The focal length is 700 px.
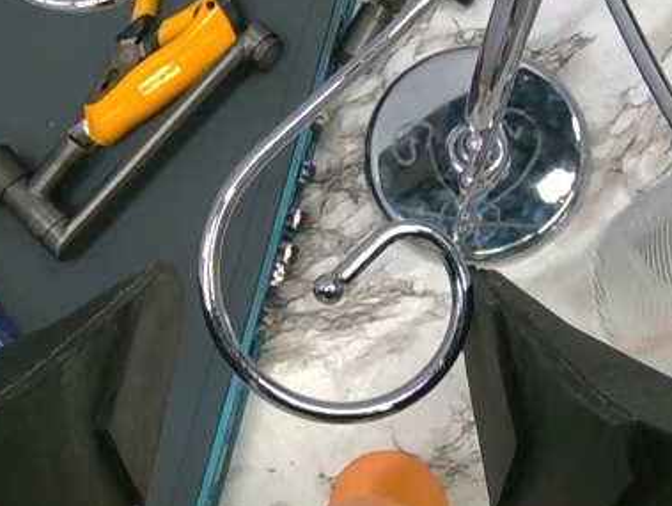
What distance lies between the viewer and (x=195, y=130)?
44.5 cm

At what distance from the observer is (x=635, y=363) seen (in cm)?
9.3

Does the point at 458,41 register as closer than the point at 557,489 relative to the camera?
No

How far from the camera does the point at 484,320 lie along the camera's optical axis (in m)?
0.125

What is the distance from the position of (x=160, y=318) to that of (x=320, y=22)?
1.129 ft

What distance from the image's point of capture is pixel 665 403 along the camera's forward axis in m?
0.077

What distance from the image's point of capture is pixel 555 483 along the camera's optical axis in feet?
0.280

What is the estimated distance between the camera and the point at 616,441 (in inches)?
2.58

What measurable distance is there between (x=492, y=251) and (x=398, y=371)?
99 millimetres

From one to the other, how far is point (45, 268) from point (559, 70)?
363 millimetres

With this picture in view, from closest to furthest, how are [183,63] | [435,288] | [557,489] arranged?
[557,489], [183,63], [435,288]

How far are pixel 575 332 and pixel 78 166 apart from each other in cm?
40.4

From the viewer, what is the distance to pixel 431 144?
44.8 cm

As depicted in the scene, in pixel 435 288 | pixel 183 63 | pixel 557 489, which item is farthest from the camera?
pixel 435 288

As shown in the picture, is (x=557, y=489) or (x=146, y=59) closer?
(x=557, y=489)

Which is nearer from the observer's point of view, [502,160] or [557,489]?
[557,489]

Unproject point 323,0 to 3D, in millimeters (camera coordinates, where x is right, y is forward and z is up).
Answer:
(-8, 439, 163)

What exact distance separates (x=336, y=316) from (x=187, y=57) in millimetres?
192

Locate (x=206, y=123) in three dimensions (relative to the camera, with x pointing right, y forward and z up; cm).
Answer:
(-8.3, 44.4, 8.4)

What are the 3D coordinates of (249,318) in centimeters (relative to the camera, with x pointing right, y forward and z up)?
(-5.3, 42.9, -3.9)

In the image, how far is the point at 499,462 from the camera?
0.117 m

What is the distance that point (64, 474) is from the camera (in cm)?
9.3

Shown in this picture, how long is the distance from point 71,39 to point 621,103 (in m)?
0.370
